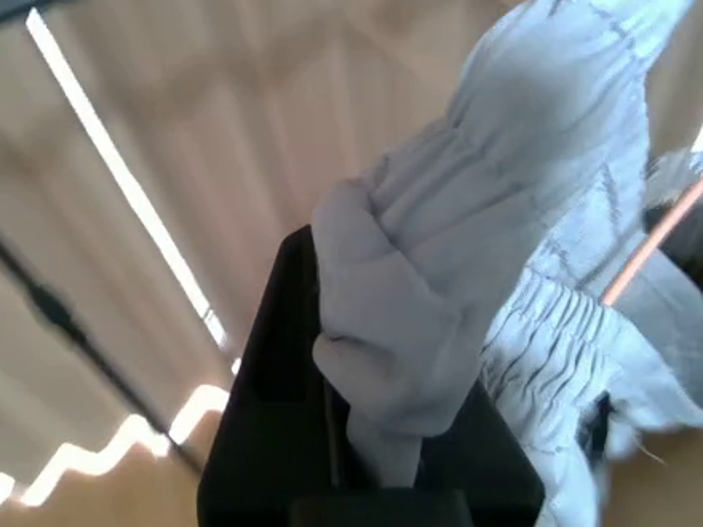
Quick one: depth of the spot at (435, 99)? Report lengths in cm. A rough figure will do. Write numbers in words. ninety-six centimetres
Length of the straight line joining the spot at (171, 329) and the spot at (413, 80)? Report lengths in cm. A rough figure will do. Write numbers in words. sixty-seven centimetres
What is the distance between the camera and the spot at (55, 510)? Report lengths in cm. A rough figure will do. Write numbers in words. one hundred seventeen centimetres
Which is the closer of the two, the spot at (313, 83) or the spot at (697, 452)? the spot at (313, 83)
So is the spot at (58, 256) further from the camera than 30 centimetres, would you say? yes
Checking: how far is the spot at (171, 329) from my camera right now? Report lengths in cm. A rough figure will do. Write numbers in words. one hundred five centimetres
